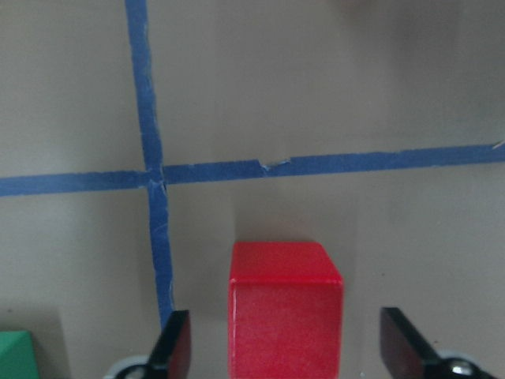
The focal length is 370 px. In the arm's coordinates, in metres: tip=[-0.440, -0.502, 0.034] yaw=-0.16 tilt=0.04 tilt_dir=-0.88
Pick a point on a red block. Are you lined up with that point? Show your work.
Red block: pixel (286, 284)
Going straight down, the gripper lands at: (283, 322)
Offset right in the picture ~ 0.001 m
Offset up in the picture ~ 0.018 m
Picture right, in the arm's axes = (cos(yaw), sin(yaw)) = (cos(-0.16), sin(-0.16)) = (0.987, -0.159)
Picture up, in the arm's axes = (-sin(yaw), cos(yaw)) = (0.159, 0.987)
Move = offset right * picture right + offset up * picture up = 0.001 * (0.987, -0.159) + 0.018 * (0.159, 0.987) = (0.004, 0.018) m
New position = tip + move = (-0.440, -0.502) + (0.004, 0.018) = (-0.436, -0.484) m
Distance to move = sqrt(0.004**2 + 0.018**2) = 0.018 m
Lined up (within 0.02 m)? 0.018 < 0.02, so yes
